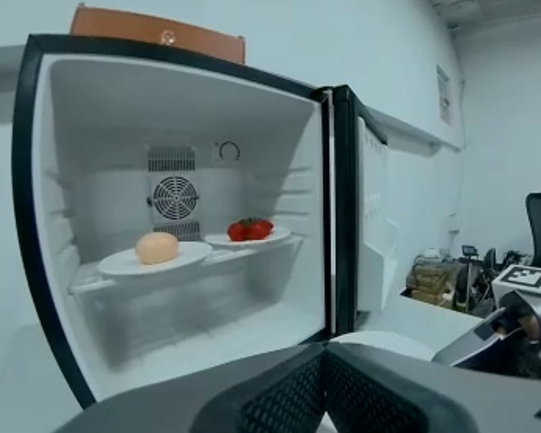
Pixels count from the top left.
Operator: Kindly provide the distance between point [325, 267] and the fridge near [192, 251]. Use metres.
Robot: 0.23
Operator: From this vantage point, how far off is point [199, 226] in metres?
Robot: 0.50
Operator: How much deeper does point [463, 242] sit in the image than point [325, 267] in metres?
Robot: 1.90
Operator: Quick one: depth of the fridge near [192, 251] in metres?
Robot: 0.34
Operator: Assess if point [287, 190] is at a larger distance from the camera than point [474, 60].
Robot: nope
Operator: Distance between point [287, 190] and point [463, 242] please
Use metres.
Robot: 3.02
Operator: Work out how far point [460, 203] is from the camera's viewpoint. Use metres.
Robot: 2.36
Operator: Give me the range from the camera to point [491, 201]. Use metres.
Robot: 2.02
